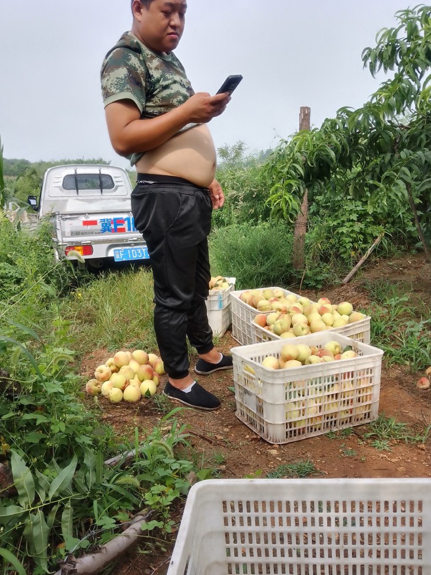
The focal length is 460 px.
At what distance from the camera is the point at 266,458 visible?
7.23 feet

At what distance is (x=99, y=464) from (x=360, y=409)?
144 centimetres

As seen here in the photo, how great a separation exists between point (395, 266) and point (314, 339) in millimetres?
3161

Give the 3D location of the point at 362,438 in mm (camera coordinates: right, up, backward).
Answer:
(759, -783, -2356)

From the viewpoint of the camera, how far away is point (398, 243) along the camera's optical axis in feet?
19.7

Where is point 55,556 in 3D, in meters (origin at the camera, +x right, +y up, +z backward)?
(-0.49, -0.83, -1.41)

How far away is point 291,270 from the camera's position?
565 centimetres

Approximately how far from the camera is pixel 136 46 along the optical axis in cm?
225

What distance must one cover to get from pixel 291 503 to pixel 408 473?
1.19m

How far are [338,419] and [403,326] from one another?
1.56 meters

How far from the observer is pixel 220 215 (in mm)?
9254

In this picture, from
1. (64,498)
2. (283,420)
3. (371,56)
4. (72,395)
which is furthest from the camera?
(371,56)

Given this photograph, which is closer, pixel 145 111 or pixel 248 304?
pixel 145 111

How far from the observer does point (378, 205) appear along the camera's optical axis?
3432mm

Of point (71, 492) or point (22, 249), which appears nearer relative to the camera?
point (71, 492)

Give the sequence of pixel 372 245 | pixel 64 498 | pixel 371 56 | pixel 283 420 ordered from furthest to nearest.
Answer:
1. pixel 372 245
2. pixel 371 56
3. pixel 283 420
4. pixel 64 498

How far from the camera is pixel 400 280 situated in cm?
480

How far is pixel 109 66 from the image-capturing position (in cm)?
215

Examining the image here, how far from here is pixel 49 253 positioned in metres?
5.66

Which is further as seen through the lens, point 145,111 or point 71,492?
point 145,111

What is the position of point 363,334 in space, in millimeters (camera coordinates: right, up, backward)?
(995, -319, -3069)

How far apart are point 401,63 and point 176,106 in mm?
1894

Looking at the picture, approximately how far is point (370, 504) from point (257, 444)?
2.72 ft
